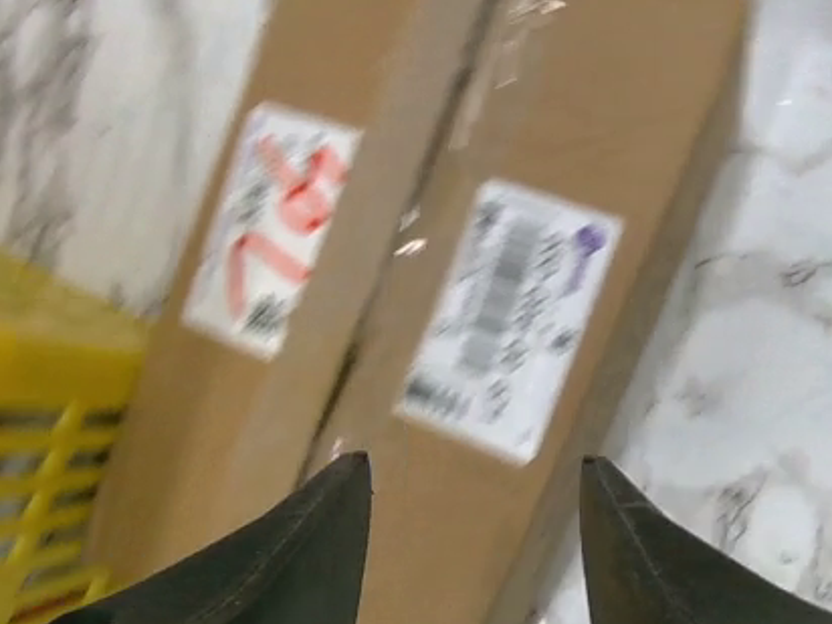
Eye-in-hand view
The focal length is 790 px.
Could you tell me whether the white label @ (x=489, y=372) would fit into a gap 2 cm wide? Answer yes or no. No
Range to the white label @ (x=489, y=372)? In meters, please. 0.237 m
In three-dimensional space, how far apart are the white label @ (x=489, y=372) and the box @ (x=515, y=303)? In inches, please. 0.9 in
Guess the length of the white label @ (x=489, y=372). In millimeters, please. 76 mm
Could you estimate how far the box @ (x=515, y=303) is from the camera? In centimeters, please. 23.5 cm
